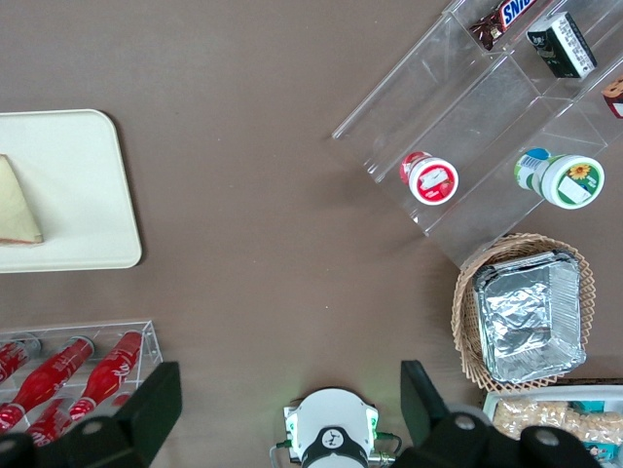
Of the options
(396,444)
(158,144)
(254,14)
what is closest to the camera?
(254,14)

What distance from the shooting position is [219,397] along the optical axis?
75.5 centimetres

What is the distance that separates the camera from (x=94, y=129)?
1.898ft

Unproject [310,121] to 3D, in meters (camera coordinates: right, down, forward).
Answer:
(-0.011, -0.165, 0.581)

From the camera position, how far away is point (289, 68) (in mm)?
558

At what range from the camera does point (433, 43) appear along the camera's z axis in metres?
0.542

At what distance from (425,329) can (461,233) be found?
0.204 meters

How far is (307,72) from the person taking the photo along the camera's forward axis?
22.01 inches

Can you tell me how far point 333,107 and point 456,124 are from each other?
0.186 meters

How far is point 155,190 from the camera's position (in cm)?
61.5

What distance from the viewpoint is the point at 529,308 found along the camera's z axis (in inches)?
23.94

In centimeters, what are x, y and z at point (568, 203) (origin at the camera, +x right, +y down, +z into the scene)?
(25.2, -2.8, 39.2)

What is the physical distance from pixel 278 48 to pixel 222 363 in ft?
1.810

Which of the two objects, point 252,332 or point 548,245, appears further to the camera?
point 252,332

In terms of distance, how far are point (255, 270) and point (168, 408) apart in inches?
20.91

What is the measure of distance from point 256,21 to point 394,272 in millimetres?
440

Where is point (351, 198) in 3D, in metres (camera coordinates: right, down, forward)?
(0.055, -0.052, 0.619)

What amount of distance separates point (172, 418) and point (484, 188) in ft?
1.785

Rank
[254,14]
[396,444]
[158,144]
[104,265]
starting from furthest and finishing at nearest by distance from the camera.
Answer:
[396,444] → [104,265] → [158,144] → [254,14]

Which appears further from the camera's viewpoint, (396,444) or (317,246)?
(396,444)

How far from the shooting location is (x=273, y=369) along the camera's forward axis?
2.403 feet

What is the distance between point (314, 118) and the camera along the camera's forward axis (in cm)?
58.0

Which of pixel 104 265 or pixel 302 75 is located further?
pixel 104 265
